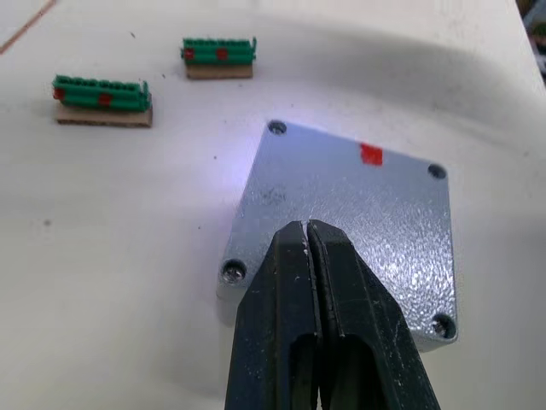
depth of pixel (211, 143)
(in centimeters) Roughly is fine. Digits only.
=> 19
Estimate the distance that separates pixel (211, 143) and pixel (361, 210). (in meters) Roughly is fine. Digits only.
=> 0.11
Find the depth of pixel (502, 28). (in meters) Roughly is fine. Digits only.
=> 0.33
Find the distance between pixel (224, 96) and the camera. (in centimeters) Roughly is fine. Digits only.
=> 22
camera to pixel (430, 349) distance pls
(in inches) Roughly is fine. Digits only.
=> 4
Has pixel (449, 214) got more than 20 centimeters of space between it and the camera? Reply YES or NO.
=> NO
